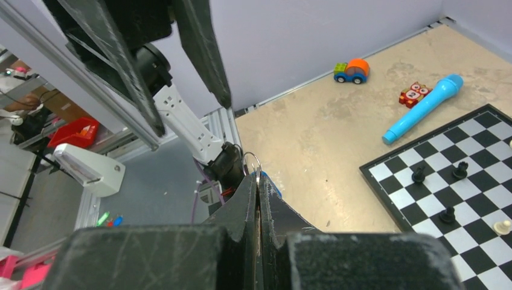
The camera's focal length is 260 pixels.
Is the toy car near <352, 70> narrow enough for the jaws at an opening of 8 cm? Write 1 for yes and 0 for no.
1
Express, in the camera's frame, the shift needed to bring the owl block near <416, 92> to the location of the toy car near <352, 70>: left/right, up/down, forward/back. Report lengths in cm.
13.0 cm left, 7.9 cm up, 9.1 cm forward
